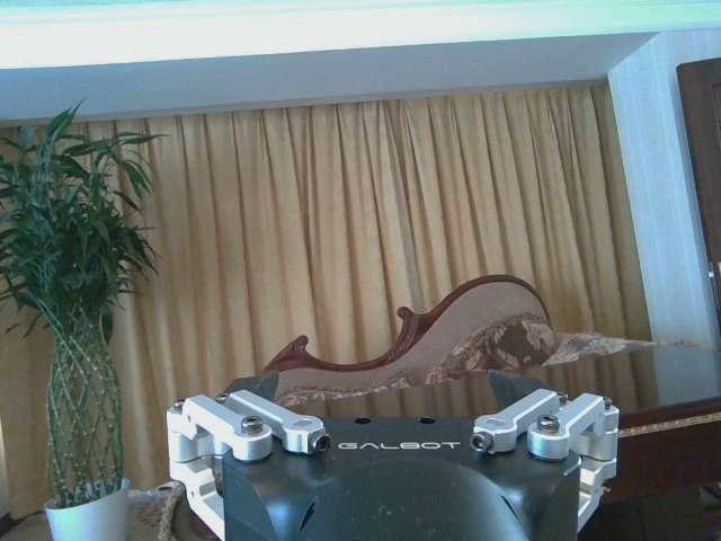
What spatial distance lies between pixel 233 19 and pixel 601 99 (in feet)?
8.636

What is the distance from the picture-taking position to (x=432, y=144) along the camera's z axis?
3.053 metres

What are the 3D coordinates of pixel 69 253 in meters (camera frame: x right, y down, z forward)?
(-1.307, -0.106, 1.958)

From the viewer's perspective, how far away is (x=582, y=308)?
303.9 centimetres

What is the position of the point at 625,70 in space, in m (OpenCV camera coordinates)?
(1.578, -1.239, 2.641)

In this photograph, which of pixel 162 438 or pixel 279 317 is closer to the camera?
pixel 162 438

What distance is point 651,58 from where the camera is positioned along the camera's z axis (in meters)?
2.440

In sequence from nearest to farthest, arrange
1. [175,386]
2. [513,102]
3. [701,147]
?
[701,147]
[175,386]
[513,102]

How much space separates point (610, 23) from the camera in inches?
92.19

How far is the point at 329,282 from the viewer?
2.889 meters

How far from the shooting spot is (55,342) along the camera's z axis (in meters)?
1.954

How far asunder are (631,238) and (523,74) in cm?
142.3

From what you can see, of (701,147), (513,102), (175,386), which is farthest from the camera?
(513,102)

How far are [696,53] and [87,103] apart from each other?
131.31 inches

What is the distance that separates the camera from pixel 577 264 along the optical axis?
3067 millimetres

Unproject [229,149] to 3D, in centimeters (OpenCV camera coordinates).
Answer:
(-86.3, -82.2, 285.4)

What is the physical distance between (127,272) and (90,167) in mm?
583

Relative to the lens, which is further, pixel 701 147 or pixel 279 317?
pixel 279 317

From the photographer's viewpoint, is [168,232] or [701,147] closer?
[701,147]

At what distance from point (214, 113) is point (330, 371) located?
1830 millimetres

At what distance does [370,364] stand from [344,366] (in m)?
0.135

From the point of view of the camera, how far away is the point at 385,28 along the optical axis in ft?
7.154

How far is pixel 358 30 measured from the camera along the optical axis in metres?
2.162
